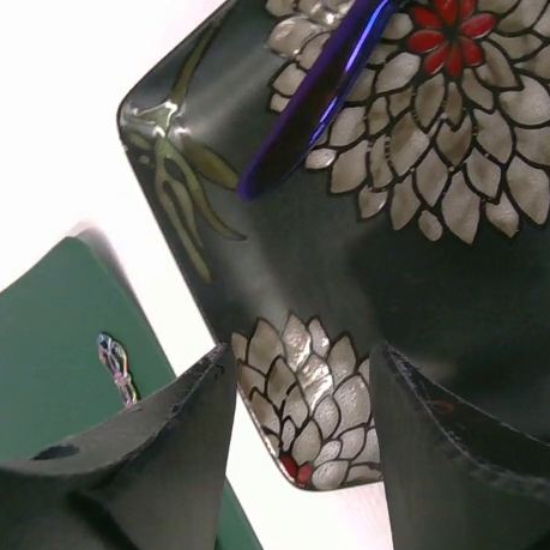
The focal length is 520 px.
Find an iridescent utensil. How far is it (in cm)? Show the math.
Pixel: (318, 101)
Edge pixels: (300, 84), (340, 109)
Size in pixels = √((340 - 300)² + (109 - 84)²) = 47 px
True size ≈ 1.8 cm
Depth = focal length · true size / size in pixels = 520 · 1.8 / 47 = 19.9 cm
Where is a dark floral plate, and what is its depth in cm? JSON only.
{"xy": [523, 224], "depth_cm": 18.4}
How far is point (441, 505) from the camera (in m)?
0.073
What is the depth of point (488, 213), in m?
0.188
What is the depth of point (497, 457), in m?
0.072
